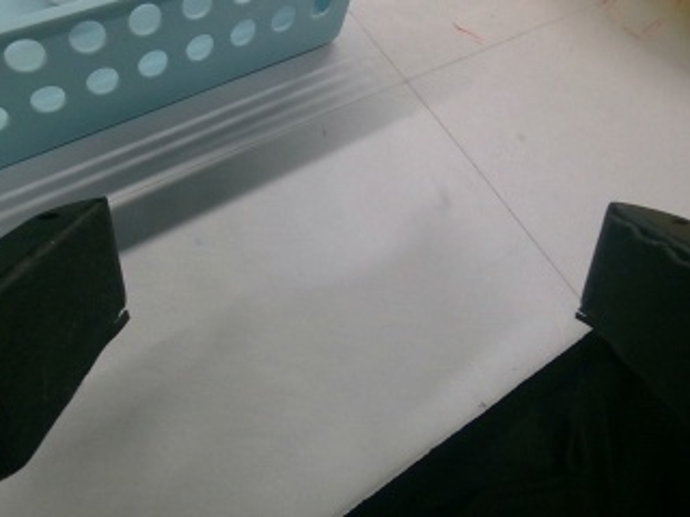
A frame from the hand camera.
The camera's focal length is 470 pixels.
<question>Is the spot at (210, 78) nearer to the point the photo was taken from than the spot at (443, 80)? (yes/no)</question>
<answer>Yes</answer>
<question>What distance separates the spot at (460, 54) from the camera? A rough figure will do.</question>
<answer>About 192 mm</answer>
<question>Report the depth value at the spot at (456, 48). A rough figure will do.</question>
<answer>About 193 mm</answer>
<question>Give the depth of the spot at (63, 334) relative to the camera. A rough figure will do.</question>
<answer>About 68 mm</answer>
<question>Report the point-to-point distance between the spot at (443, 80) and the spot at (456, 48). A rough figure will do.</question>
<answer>About 20 mm</answer>
